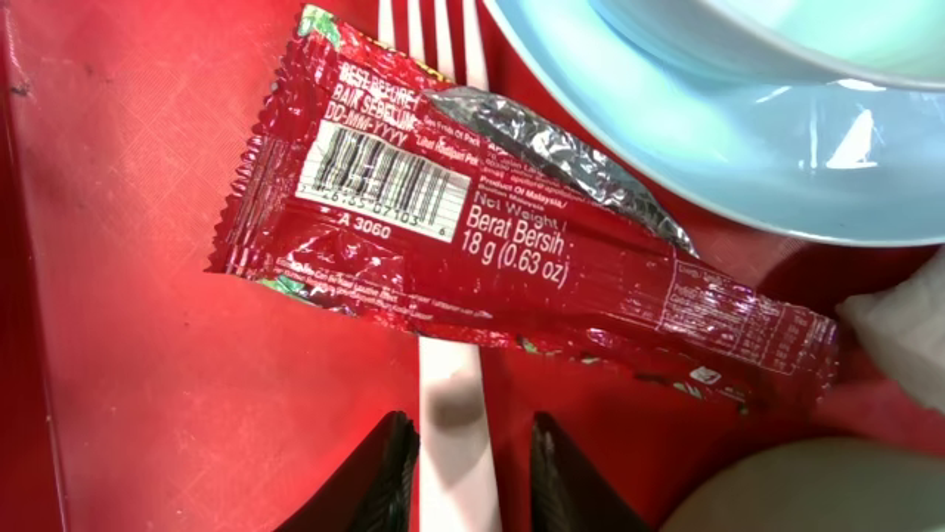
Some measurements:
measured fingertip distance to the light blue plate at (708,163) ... 8 centimetres
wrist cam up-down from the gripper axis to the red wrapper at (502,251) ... up by 3 centimetres
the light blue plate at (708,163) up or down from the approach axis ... up
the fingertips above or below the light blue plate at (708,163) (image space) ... below
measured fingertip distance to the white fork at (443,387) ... 2 centimetres
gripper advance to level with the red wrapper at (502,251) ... 2 centimetres
